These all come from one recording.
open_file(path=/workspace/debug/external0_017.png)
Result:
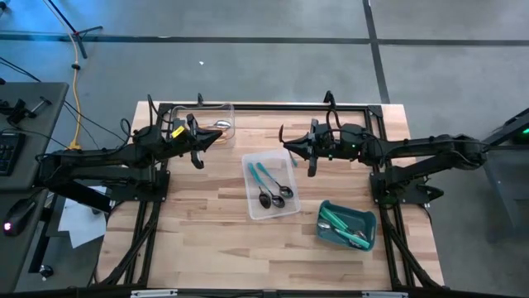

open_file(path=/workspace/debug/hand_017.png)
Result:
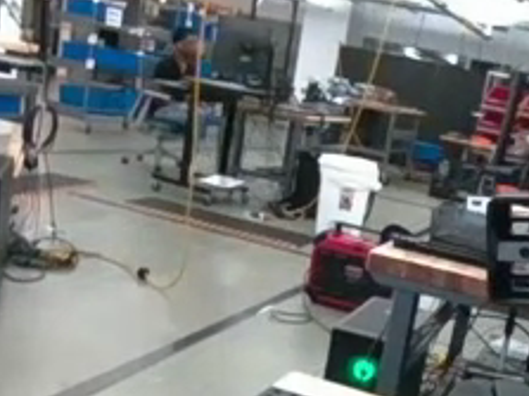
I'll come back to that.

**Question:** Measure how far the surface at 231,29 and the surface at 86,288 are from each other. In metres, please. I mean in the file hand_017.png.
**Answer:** Roughly 2.33 m.

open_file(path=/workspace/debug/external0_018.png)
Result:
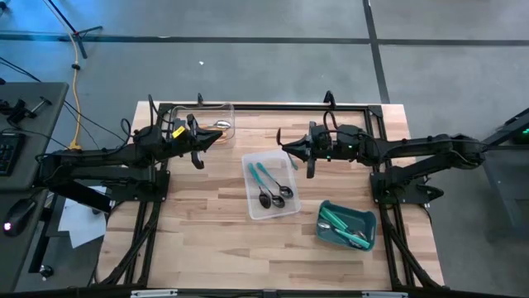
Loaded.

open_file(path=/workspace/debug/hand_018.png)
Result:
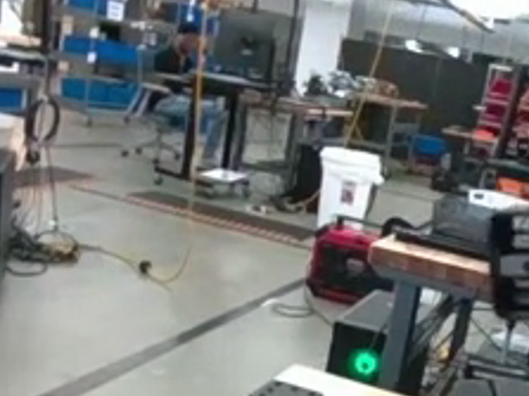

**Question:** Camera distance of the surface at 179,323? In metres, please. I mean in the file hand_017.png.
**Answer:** It's about 3.63 m away.

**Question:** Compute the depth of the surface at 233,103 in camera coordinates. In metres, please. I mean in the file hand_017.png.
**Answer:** The camera is 5.63 m from the surface at 233,103.

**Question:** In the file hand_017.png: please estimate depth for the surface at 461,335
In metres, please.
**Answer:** I'd estimate 2.61 m.

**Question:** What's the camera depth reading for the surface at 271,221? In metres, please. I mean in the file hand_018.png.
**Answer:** Estimated at 5.53 m.

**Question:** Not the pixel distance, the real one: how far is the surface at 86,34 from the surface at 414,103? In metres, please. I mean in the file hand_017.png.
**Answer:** Straight line: 2.27 m.

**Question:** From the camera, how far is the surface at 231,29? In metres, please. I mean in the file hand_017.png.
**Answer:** About 5.55 m.

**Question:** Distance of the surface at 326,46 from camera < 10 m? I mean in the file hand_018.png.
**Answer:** yes

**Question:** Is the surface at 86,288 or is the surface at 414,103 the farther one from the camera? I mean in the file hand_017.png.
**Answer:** Probably the surface at 414,103.

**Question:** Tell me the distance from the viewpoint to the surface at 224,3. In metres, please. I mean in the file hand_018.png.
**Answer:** It's 5.61 m away.

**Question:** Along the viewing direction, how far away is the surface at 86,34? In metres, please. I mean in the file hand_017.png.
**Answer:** It's about 5.70 m away.

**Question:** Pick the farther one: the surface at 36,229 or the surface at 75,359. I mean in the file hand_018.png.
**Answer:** It would be the surface at 36,229.

